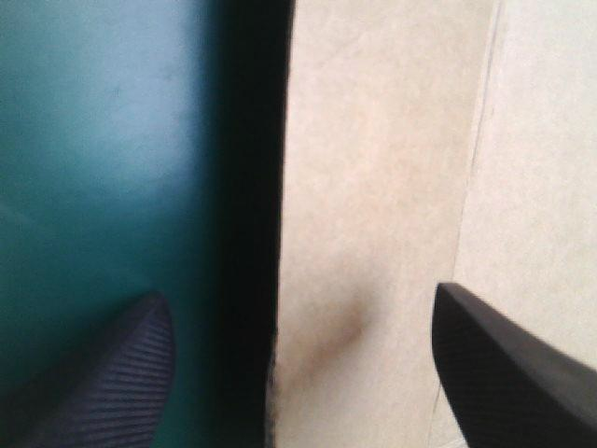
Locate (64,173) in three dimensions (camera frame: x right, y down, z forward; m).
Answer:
(-0.051, -0.006, 0.103)

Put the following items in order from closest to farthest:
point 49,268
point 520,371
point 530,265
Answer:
point 520,371, point 49,268, point 530,265

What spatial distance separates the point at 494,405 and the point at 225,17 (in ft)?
0.34

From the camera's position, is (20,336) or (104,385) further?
(20,336)

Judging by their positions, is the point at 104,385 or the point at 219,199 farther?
the point at 219,199

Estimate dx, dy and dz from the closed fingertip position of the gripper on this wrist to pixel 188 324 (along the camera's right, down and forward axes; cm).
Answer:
(-3.0, 0.2, 0.6)

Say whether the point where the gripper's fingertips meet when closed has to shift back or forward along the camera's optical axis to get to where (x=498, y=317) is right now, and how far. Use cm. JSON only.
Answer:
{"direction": "back", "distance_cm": 2.3}

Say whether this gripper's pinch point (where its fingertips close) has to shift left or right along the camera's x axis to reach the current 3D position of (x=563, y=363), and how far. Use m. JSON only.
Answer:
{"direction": "right", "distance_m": 0.044}

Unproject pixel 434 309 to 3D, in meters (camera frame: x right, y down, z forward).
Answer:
(0.035, 0.027, 0.116)

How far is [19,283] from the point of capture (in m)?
0.10

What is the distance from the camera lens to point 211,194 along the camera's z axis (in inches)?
4.74

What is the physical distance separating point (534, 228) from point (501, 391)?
0.460 feet

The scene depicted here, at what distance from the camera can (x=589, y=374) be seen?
76mm

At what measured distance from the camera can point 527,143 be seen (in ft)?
0.62

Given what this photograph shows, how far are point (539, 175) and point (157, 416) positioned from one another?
173mm

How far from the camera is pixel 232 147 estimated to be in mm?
120

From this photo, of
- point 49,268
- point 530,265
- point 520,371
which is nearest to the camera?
point 520,371

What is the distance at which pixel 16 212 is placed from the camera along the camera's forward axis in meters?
0.10

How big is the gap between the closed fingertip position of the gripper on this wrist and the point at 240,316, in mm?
22

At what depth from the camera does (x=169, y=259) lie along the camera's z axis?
119 millimetres

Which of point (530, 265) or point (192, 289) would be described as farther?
point (530, 265)

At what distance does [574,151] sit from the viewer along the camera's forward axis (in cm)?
20.6

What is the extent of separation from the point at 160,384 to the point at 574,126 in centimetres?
19.3

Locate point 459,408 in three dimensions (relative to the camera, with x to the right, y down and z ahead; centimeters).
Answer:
(3.7, 4.7, 10.5)

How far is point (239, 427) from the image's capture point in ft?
0.47

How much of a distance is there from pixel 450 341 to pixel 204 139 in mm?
76

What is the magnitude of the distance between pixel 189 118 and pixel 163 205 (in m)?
0.02
